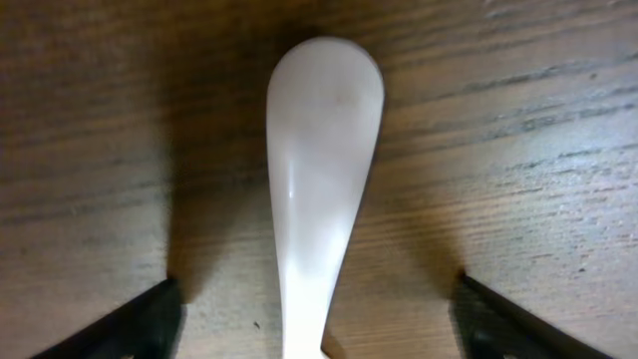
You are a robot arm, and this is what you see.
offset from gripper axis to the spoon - 2 mm to the right, then 62 mm up
